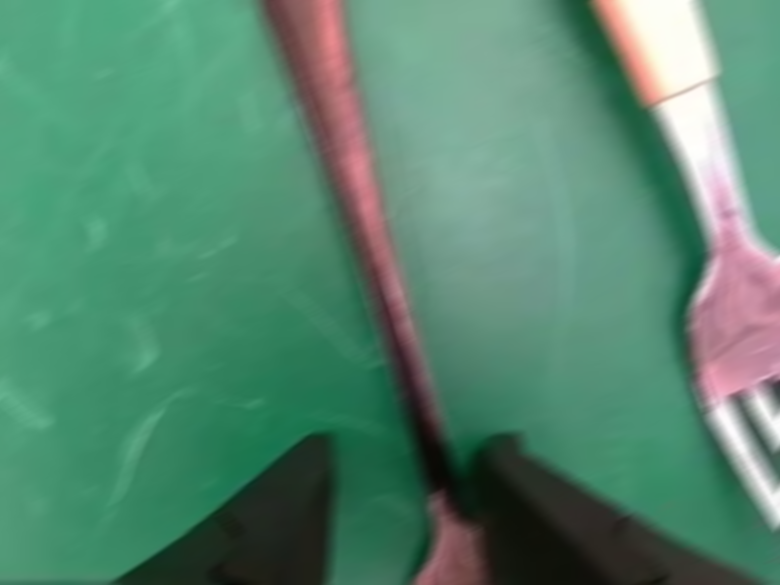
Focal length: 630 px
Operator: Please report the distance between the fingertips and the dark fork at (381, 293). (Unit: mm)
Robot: 32 mm
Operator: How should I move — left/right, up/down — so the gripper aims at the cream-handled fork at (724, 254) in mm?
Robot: 46 mm right and 37 mm up
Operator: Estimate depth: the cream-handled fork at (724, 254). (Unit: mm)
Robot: 93 mm
